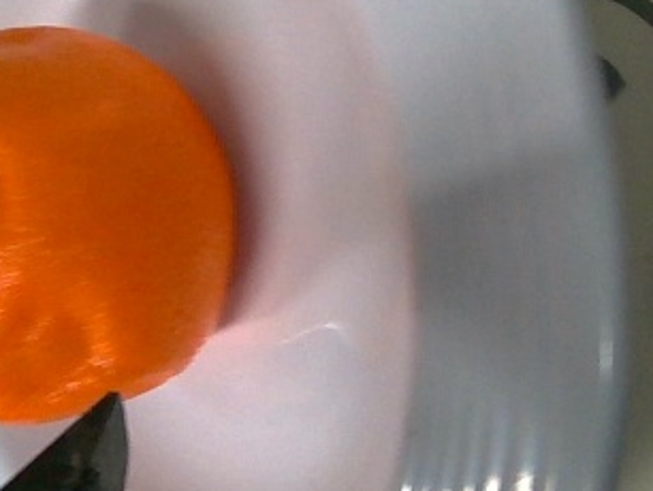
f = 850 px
Q: how far is the point at [464, 297] from the point at [242, 381] in real life
(in inches)
A: 3.5
Q: how far is the point at [585, 425] from the point at [141, 154] in real life
(in inches)
A: 3.3
Q: how far is the point at [504, 30] from the point at [171, 265] in real life
(in inches)
A: 2.9
Q: which is nearer, the point at [464, 297] or the point at [141, 154]
A: point at [464, 297]
Q: the depth at the point at [242, 381]? (in inches)
A: 7.1
Q: Compute the depth of the point at [280, 242] in camera coordinates. (in inches)
A: 6.5
Q: ok so the point at [171, 265] and the point at [504, 30], which one is further away from the camera in this shot
A: point at [171, 265]
